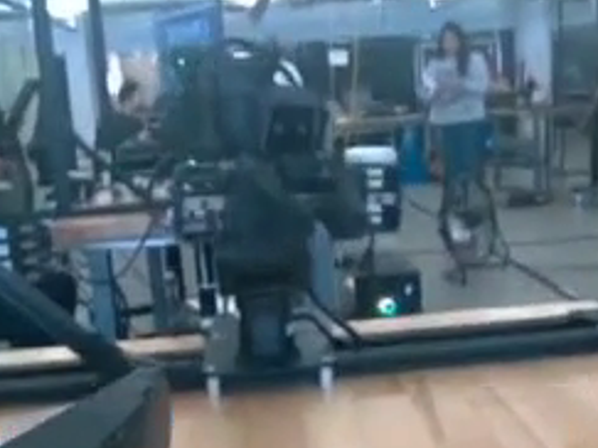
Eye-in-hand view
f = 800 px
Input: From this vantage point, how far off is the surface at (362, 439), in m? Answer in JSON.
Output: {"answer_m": 0.62}
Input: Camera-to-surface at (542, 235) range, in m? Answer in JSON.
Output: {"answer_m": 4.69}
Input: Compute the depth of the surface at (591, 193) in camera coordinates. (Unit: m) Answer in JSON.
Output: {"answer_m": 5.20}
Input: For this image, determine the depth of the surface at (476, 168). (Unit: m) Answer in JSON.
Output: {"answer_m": 4.89}
